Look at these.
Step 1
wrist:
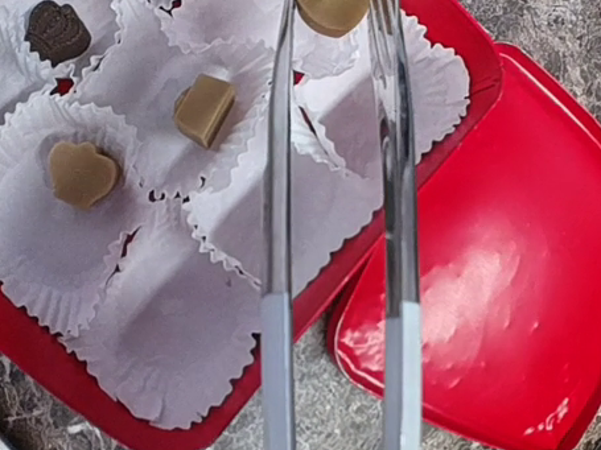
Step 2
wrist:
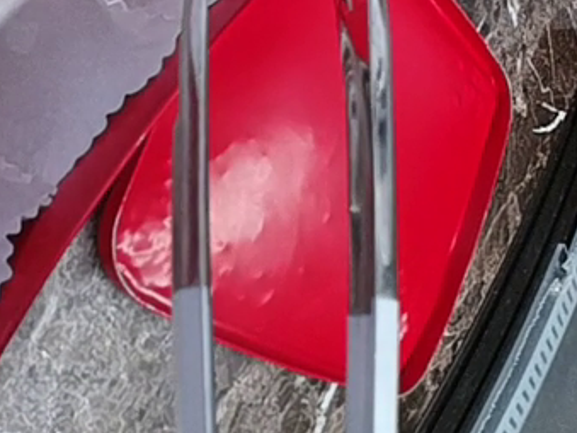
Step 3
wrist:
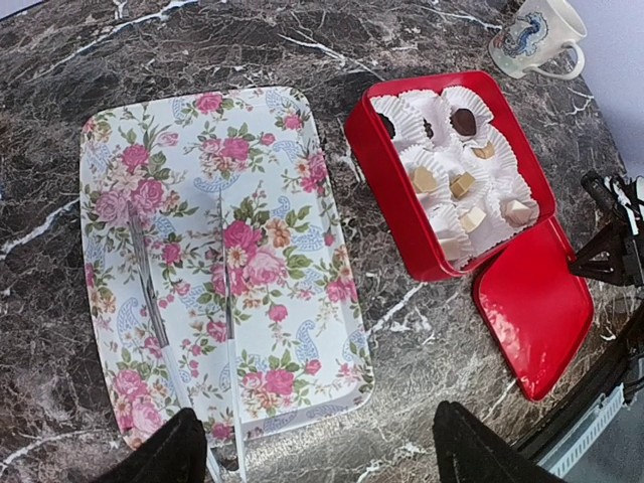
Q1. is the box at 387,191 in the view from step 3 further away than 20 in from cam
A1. No.

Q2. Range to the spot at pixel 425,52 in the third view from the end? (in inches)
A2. Around 6.7 in.

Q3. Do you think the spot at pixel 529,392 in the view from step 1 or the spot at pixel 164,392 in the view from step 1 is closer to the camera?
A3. The spot at pixel 164,392 in the view from step 1.

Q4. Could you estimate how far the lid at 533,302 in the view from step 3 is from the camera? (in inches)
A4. Around 13.8 in.

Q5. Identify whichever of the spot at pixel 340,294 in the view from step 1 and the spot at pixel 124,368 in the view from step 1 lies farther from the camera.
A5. The spot at pixel 340,294 in the view from step 1.

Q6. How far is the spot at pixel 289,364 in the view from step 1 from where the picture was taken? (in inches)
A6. Around 2.7 in.

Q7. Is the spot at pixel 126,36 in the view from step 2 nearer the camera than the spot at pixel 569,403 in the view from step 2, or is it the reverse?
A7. The spot at pixel 126,36 in the view from step 2.

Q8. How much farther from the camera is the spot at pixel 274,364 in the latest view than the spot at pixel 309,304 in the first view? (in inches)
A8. 4.8 in.

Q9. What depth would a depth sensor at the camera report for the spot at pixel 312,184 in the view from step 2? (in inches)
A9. Around 9.0 in.

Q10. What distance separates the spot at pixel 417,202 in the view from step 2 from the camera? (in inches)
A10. Around 10.8 in.

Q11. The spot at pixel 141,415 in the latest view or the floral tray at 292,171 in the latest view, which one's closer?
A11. The spot at pixel 141,415 in the latest view.

